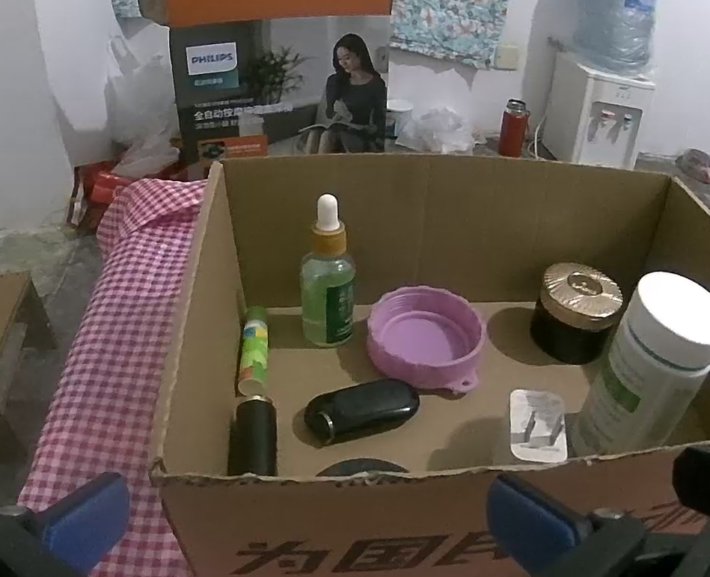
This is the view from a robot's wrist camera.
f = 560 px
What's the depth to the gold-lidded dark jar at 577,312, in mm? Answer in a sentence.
The z-distance from the camera to the gold-lidded dark jar at 577,312 is 338 mm.
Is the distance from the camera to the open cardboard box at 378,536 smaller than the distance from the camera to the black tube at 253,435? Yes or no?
yes
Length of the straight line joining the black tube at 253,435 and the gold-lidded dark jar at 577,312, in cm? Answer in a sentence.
The distance separating the black tube at 253,435 and the gold-lidded dark jar at 577,312 is roughly 21.3 cm.
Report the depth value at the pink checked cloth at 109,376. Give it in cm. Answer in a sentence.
The range from the camera to the pink checked cloth at 109,376 is 32.0 cm.
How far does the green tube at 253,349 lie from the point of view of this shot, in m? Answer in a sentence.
The green tube at 253,349 sits 0.341 m from the camera.
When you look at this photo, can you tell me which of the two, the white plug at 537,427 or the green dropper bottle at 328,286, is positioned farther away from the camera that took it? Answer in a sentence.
In this photo, of the white plug at 537,427 and the green dropper bottle at 328,286, the more distant one is the green dropper bottle.
